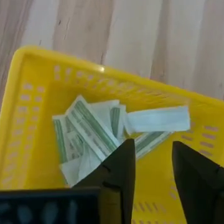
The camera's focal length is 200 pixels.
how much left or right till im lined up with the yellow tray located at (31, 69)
Around 0.071m left.

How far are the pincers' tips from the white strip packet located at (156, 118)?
It measures 0.058m.

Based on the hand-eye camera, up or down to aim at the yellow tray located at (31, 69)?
Up, in the image.

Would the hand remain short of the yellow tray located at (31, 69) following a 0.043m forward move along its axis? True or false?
False.

